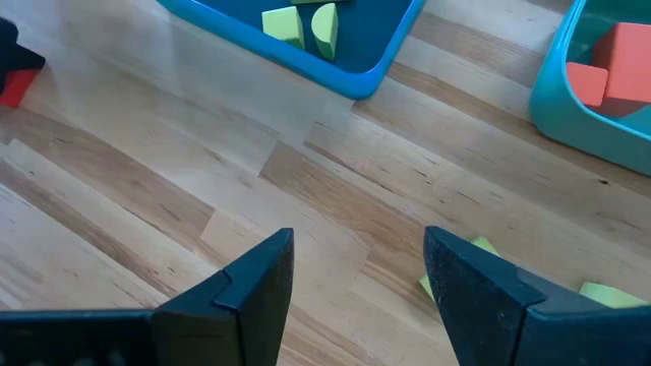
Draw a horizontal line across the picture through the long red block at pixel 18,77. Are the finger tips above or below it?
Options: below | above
below

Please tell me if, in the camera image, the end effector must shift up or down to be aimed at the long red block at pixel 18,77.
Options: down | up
up

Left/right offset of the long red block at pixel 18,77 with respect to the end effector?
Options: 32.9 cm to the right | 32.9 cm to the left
32.9 cm to the left

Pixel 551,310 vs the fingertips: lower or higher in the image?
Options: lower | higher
lower

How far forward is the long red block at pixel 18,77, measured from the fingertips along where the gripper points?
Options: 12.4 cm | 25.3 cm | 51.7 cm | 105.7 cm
25.3 cm

